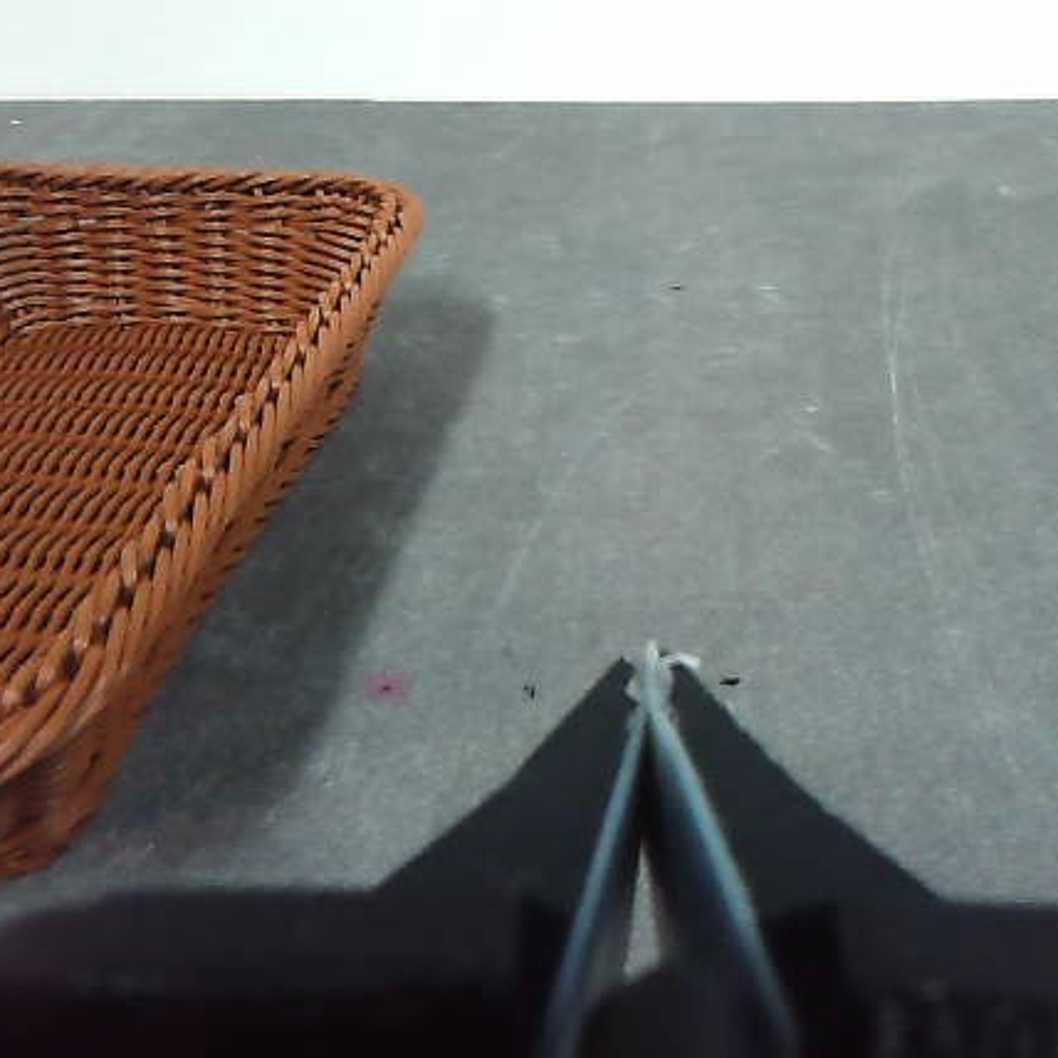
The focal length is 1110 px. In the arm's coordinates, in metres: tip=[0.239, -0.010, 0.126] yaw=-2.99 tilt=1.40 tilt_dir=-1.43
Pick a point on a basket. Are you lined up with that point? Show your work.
Basket: at (72, 475)
Spot straight below the gripper: below the image
Gap right in the image ≈ -0.176 m
Gap up in the image ≈ 0.202 m
Image right, in the arm's axes = (cos(yaw), sin(yaw)) = (cos(-2.99), sin(-2.99)) = (-0.989, -0.151)
Image up, in the arm's axes = (-sin(yaw), cos(yaw)) = (0.151, -0.989)
Move = gap right × image right + gap up × image up = -0.176 × (-0.989, -0.151) + 0.202 × (0.151, -0.989) = (0.205, -0.173) m
Target = tip + move = (0.239, -0.010) + (0.205, -0.173) = (0.444, -0.183) m
Length of the move = √(0.205² + (-0.173)²) = 0.268 m
Lined up (within 0.02 m)? 0.268 ≥ 0.02, so no
